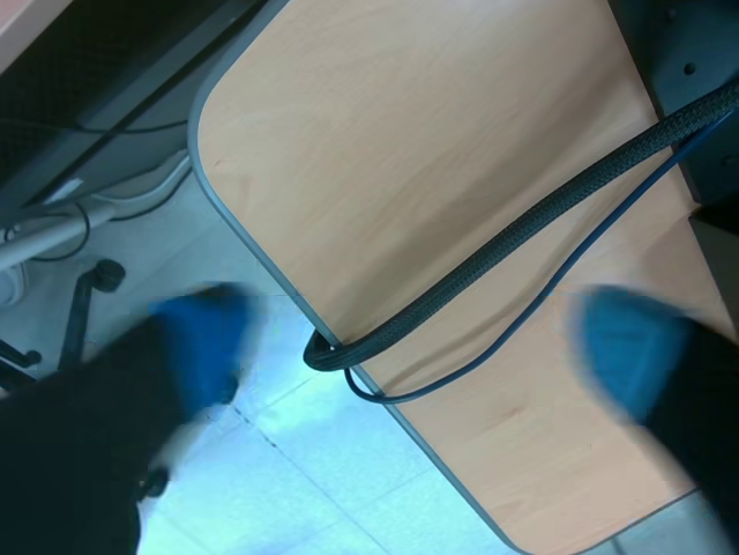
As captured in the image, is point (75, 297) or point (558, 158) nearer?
point (558, 158)

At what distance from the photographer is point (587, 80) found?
9.69 inches

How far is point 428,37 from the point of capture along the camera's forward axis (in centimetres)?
23.7

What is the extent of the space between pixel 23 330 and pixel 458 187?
1.204 metres

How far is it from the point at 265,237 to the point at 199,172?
0.172 feet

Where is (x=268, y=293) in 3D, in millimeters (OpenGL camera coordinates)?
(-240, -16, -1040)

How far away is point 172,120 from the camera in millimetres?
588

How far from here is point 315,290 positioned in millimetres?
292

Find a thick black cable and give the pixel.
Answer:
(520, 226)

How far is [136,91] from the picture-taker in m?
0.427

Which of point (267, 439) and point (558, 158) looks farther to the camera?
point (267, 439)

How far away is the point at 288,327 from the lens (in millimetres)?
1074

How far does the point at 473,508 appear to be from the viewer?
362mm

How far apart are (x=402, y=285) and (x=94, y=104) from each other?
0.338 meters

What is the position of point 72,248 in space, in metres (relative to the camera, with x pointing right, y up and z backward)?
(-0.589, 0.075, -0.880)

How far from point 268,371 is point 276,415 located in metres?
0.138

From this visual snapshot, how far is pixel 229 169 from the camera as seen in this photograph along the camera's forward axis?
261 mm
